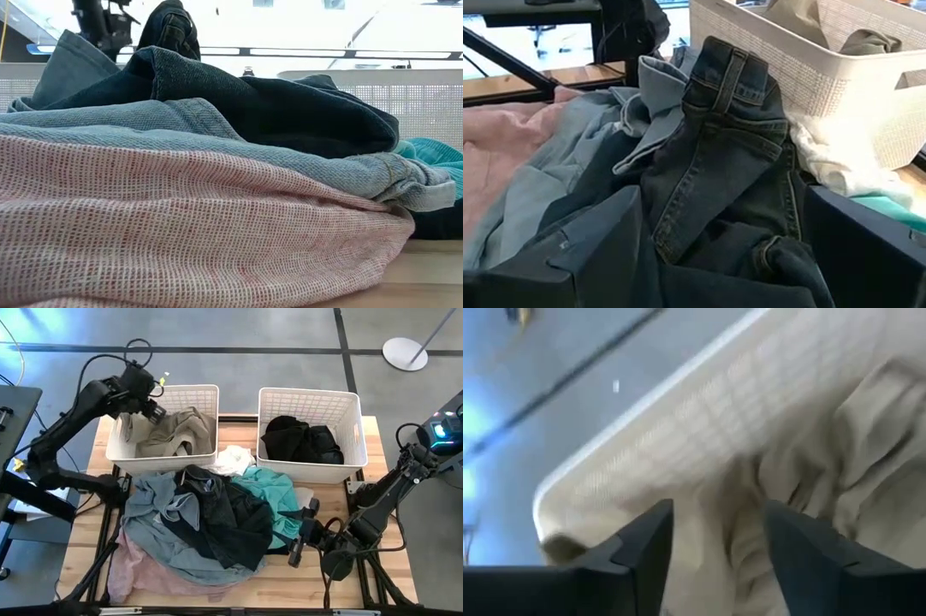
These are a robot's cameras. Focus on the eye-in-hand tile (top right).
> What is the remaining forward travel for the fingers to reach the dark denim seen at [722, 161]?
7.8 in
